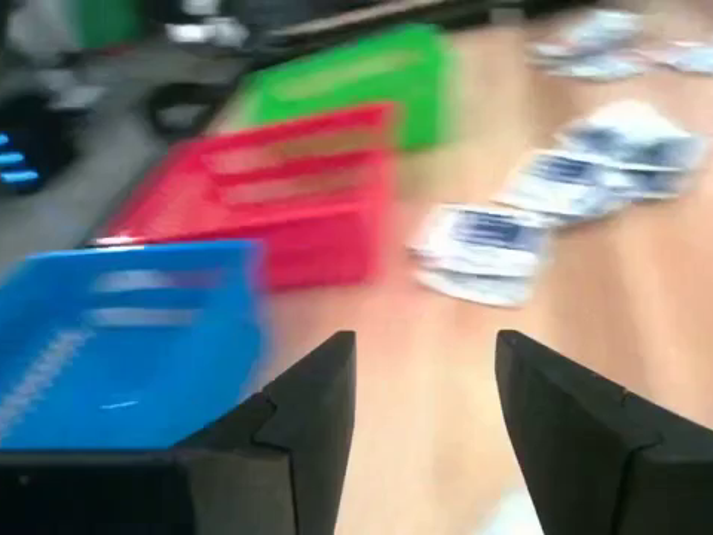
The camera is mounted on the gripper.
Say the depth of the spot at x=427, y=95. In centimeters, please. In camera coordinates, the spot at x=427, y=95 has a depth of 33.7cm.
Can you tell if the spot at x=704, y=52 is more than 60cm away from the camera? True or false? false
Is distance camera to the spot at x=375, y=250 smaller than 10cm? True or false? false
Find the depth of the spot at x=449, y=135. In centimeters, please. The depth of the spot at x=449, y=135 is 36.3cm.
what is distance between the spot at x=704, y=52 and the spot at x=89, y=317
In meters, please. Measured point to point, the spot at x=704, y=52 and the spot at x=89, y=317 are 0.466m apart.
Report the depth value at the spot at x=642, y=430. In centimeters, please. From the viewpoint of this photo, the spot at x=642, y=430 is 6.0cm away.
